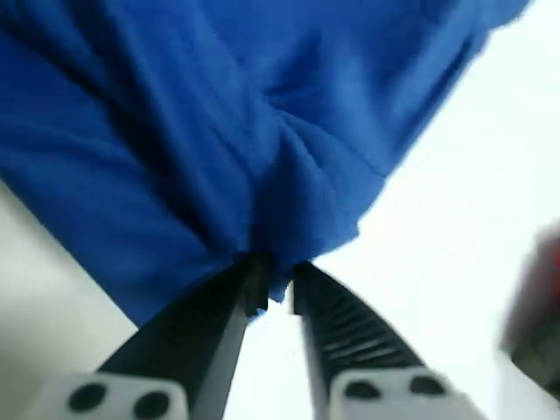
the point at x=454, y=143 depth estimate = 6.2 inches.
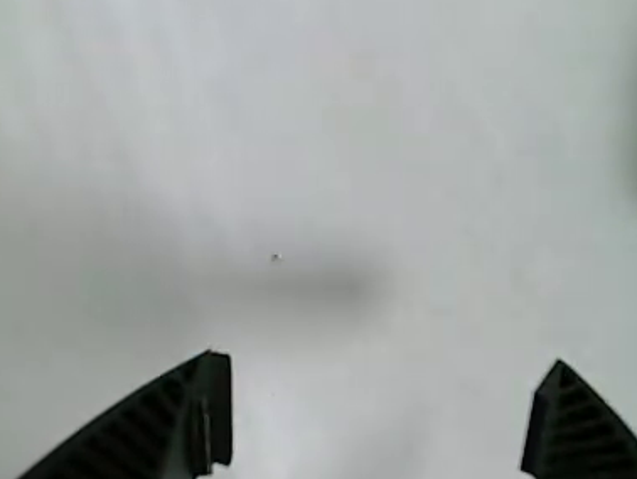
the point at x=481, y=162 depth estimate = 5.9 inches.
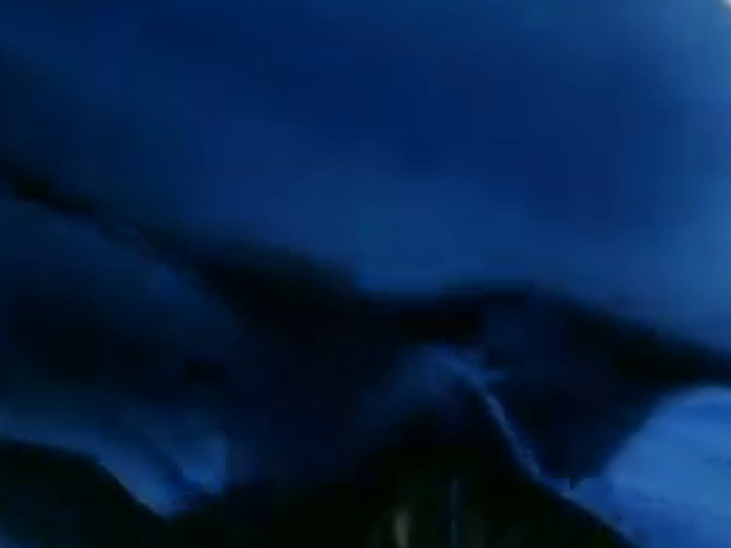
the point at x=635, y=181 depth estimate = 5.5 inches.
